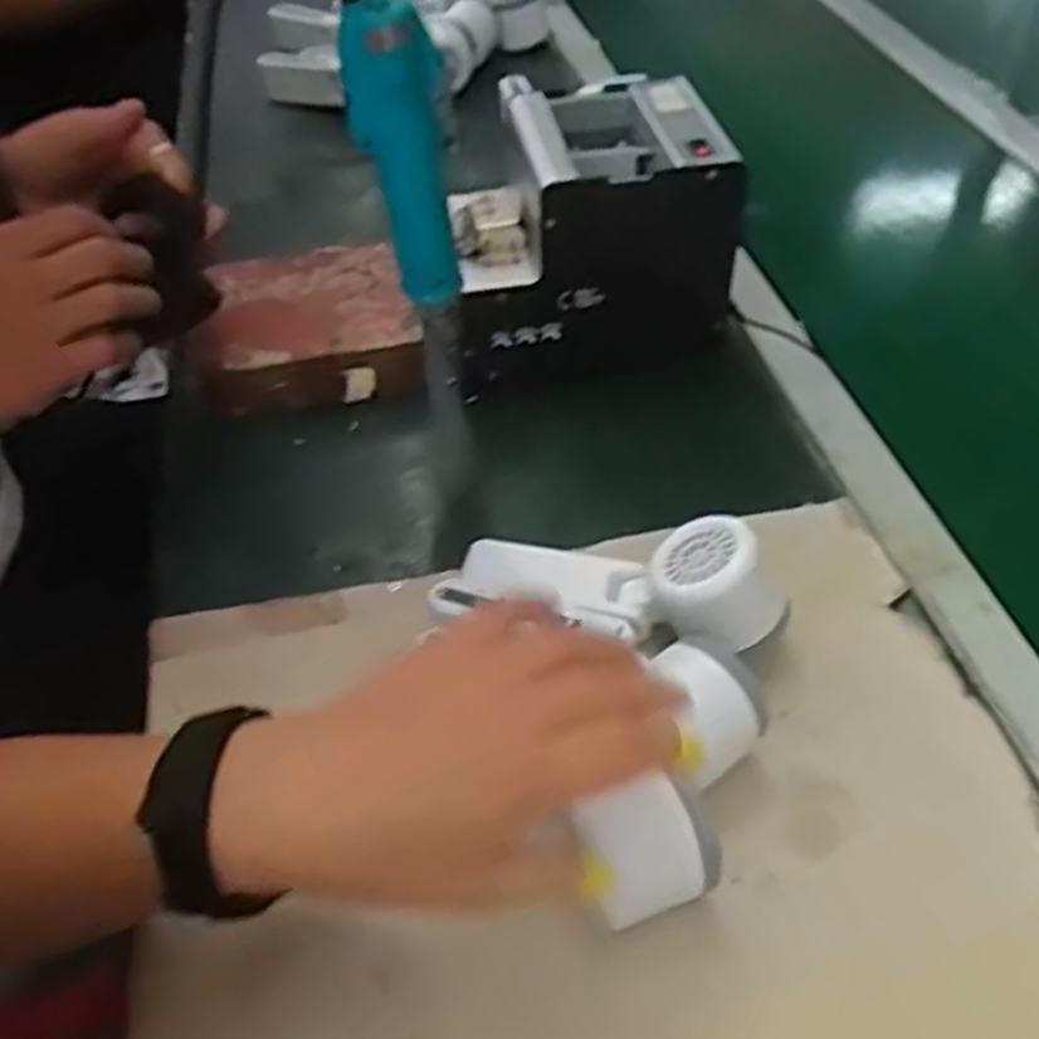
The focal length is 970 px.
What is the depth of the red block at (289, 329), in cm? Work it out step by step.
Edge pixels: (185, 350), (414, 313)
Physical size ≈ 16.2 cm
Size in the image = √((414 − 185)² + (350 − 313)²) = 232 px
Distance from the camera = focal length × physical size ÷ size in the image = 970 × 16.2 ÷ 232 = 67.7 cm
